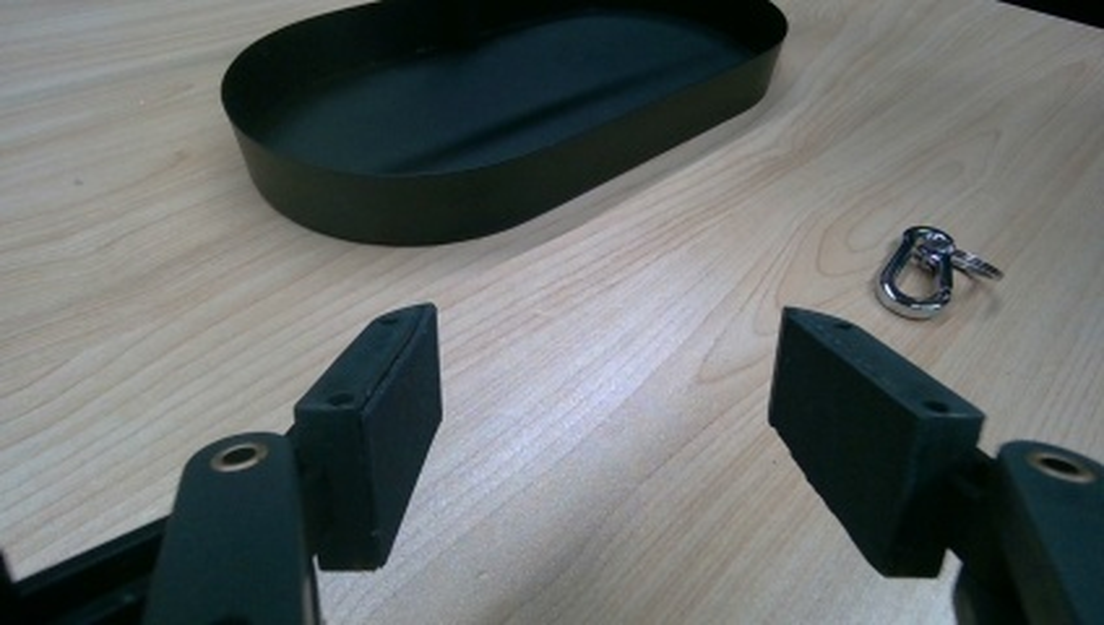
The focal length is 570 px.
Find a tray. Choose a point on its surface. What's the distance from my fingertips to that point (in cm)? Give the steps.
Where the fingertips would meet: at (600, 350), depth ≈ 11.4 cm
Tray: at (436, 115), depth ≈ 26.7 cm
Ahead = object depth - fingertip depth = 26.7 - 11.4 = 15.3 cm
Right of the fingertips ≈ -6.5 cm
Down from the fingertips ≈ -10.1 cm
Total distance = √(ahead² + right² + down²) = √(15.3² + (-6.5)² + (-10.1)²) = 19.5 cm
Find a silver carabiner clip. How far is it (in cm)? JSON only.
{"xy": [930, 248], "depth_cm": 20.8}
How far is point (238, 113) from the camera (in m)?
0.221
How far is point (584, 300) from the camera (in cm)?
19.4
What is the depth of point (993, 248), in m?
0.224
